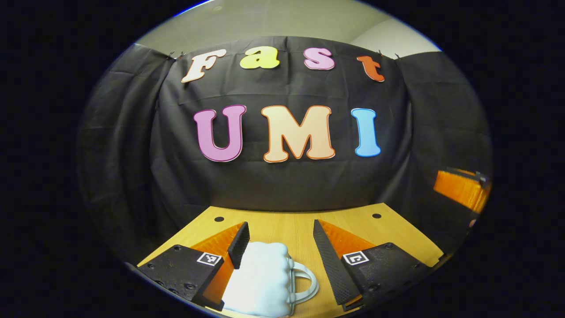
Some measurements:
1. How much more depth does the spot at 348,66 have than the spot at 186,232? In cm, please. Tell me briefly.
Something like 10.1 cm.
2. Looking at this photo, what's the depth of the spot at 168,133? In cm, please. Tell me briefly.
It's 61.6 cm away.
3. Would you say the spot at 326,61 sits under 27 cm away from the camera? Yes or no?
no
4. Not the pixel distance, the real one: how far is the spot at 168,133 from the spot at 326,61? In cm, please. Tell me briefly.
About 102.6 cm apart.
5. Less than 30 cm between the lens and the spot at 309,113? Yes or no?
no
